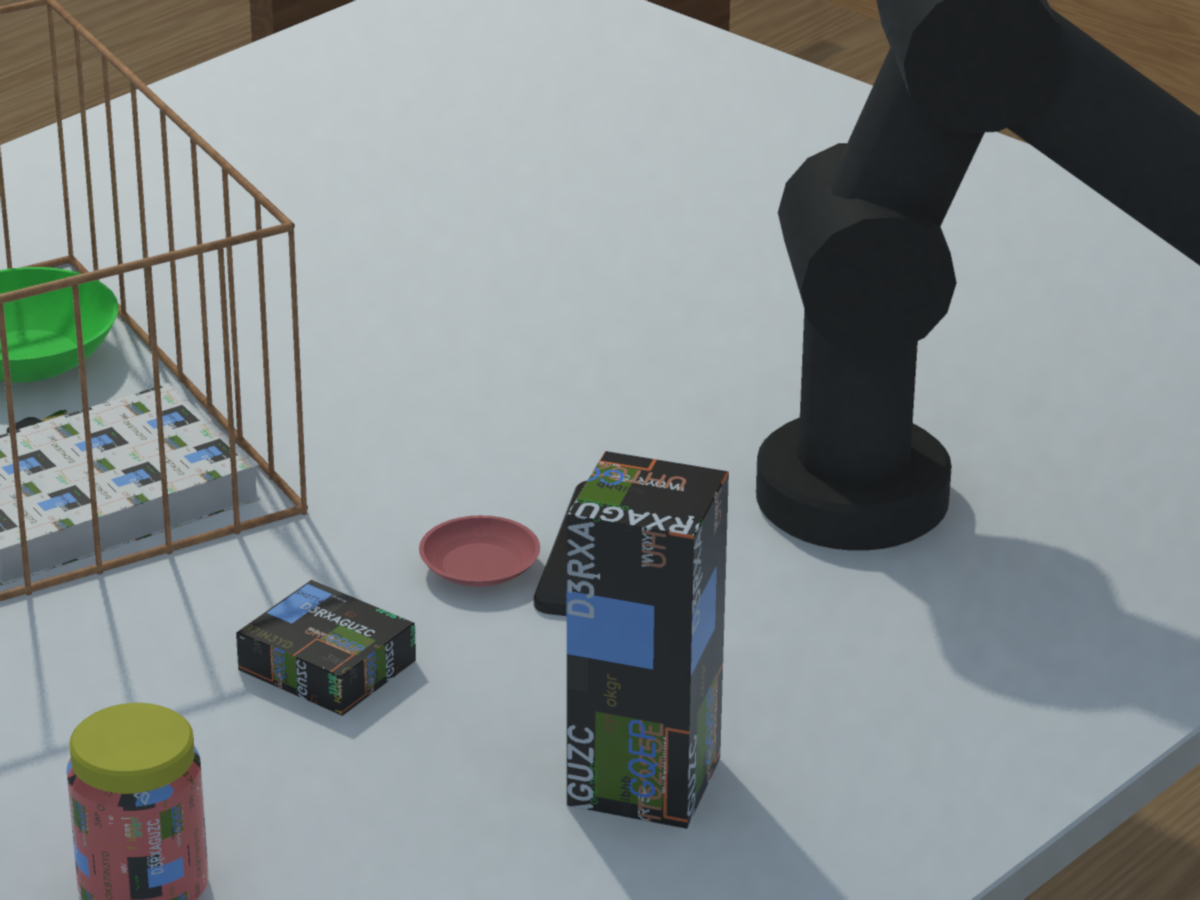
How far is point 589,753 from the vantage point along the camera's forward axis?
1.91 metres

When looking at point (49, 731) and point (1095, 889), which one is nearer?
point (49, 731)

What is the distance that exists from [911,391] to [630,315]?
33.4 centimetres

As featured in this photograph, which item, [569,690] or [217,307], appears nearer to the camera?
[569,690]

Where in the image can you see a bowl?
(479, 550)

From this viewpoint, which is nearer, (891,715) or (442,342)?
(891,715)

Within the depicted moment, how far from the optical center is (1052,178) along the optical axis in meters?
2.62

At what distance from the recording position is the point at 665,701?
1.87 metres

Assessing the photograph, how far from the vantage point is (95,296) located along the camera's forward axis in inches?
93.94

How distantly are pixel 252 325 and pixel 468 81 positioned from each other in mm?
437

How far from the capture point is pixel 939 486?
2.17 m

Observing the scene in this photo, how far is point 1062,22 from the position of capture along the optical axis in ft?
6.67

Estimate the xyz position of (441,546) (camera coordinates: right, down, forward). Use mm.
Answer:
(-101, 62, 2151)

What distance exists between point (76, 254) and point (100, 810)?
2.605 ft

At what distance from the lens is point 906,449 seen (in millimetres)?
2173

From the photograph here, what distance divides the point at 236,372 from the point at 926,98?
20.47 inches

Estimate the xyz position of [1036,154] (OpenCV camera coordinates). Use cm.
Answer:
(34.5, -23.4, 265.7)

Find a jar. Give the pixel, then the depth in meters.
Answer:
(137, 805), 1.792 meters

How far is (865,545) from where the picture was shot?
215.7 centimetres
